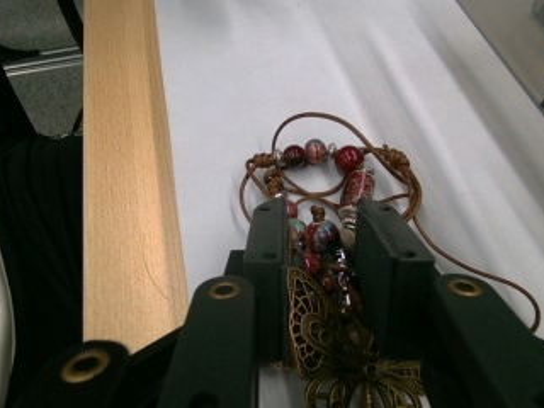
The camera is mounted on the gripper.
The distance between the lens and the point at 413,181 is 12.1 centimetres.
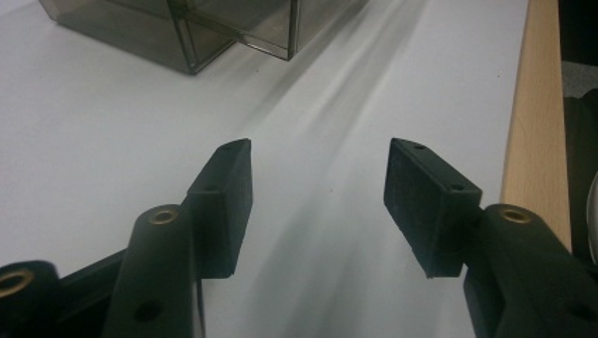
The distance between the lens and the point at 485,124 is 16.6 centimetres.
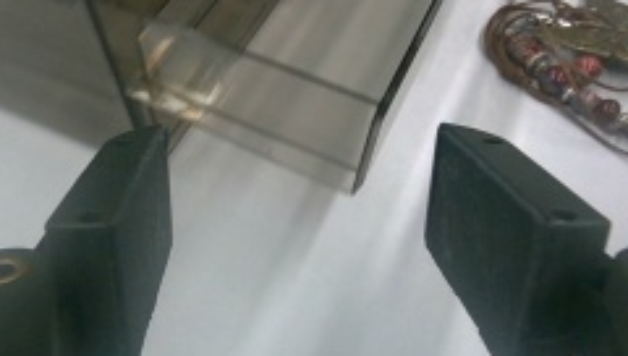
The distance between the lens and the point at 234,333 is 15.7 centimetres.
